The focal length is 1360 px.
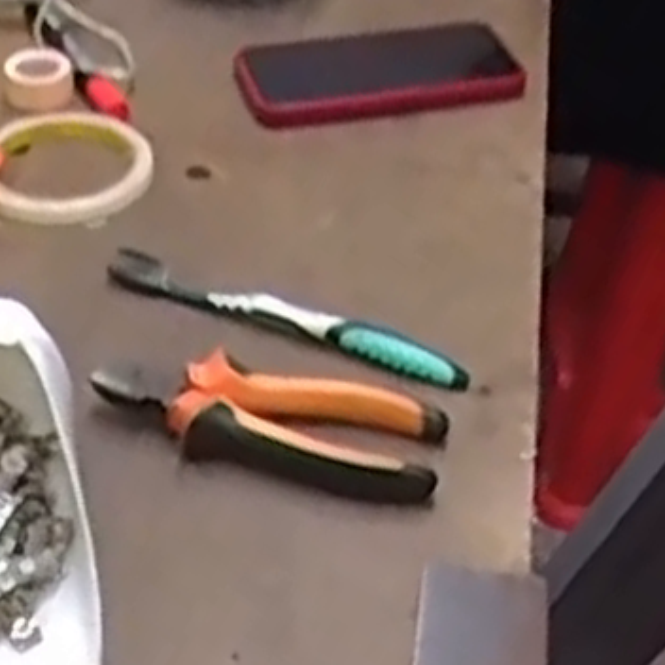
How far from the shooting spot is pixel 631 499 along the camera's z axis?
89.7 centimetres

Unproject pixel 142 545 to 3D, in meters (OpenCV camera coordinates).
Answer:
(-0.076, 0.085, 0.537)

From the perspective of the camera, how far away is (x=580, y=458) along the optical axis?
1.568m

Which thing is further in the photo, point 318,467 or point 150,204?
point 150,204

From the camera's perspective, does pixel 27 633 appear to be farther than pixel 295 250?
No

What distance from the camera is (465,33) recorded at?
87.3 cm

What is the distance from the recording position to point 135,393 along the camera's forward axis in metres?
0.596

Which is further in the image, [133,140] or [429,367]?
[133,140]

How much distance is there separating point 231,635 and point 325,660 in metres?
0.038

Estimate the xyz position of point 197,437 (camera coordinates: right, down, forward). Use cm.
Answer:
(-5.8, 4.5, 57.9)

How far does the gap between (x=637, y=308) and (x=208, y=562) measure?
1016 millimetres

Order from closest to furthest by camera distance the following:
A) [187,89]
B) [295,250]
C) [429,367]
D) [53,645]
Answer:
1. [53,645]
2. [429,367]
3. [295,250]
4. [187,89]

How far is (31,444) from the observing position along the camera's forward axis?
1.821 ft

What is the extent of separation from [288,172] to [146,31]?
16.2 cm

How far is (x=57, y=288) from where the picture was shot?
2.250 ft

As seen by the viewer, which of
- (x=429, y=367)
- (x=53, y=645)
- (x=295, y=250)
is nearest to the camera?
(x=53, y=645)

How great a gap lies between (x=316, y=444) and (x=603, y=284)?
970 mm

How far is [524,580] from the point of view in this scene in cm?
53.0

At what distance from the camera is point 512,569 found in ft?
1.805

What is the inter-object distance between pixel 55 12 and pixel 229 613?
1.578 feet

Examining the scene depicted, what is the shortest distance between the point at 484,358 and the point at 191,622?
0.206m

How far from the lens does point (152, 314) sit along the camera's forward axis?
0.669 metres

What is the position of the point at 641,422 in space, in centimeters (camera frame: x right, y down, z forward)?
(34.3, 10.0, 152.3)
